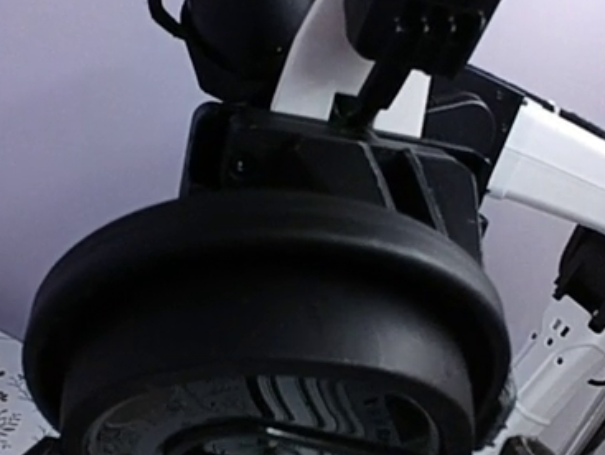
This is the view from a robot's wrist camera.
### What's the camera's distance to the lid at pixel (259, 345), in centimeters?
6.7 cm.

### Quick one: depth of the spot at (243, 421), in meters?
0.078 m.

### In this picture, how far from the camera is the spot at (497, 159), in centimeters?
26.6 cm.

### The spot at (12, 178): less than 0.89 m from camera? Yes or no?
Yes.

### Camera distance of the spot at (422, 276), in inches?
3.0 in.

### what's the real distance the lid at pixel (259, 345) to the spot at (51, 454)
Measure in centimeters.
4.9 cm.

